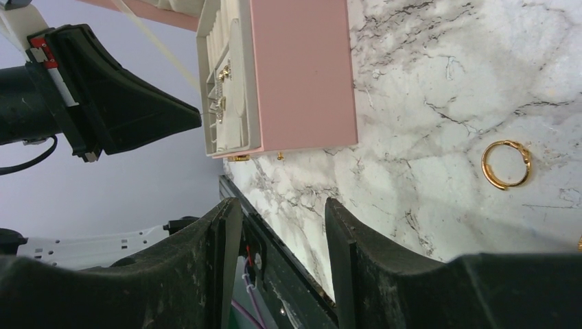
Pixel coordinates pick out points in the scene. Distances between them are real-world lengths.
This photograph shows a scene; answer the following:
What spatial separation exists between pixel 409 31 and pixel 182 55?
0.664 m

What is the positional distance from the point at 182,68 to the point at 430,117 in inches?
13.37

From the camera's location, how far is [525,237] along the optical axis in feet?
0.422

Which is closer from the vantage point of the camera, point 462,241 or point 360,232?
point 360,232

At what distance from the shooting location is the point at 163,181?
0.766m

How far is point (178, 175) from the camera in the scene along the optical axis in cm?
77.8

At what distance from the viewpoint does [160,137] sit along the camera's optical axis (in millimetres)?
280

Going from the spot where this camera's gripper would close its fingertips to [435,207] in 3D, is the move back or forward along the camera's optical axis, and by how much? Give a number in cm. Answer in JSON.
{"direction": "forward", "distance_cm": 2.2}

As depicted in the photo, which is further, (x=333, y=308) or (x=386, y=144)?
(x=333, y=308)

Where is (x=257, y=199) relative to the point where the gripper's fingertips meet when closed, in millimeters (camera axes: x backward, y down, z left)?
(-354, 38, 54)

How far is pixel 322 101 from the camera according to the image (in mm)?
219

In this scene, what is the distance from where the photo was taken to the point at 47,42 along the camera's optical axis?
0.200 m

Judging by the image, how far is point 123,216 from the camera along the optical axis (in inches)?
29.33

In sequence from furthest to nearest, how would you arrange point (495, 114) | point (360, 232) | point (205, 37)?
1. point (205, 37)
2. point (495, 114)
3. point (360, 232)

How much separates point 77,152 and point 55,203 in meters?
0.590

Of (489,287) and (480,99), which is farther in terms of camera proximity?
(480,99)

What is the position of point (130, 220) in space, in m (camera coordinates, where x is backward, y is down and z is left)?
(-0.755, 0.138, 0.413)

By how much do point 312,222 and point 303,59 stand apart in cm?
17.6

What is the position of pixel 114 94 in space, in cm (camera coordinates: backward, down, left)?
(-24.4, -5.9, 14.8)

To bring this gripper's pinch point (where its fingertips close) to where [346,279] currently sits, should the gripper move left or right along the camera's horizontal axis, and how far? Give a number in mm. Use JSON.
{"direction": "right", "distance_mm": 21}

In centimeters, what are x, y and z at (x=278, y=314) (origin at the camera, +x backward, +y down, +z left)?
(-44.4, 22.2, 2.0)

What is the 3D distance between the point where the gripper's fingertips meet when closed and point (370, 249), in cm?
7.4

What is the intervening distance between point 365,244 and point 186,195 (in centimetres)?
77.8

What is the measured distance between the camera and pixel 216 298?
3.93 inches

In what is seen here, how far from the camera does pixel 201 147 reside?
784 mm

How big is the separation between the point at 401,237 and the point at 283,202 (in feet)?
0.704

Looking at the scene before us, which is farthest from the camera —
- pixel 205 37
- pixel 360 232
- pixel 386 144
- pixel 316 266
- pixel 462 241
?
pixel 205 37
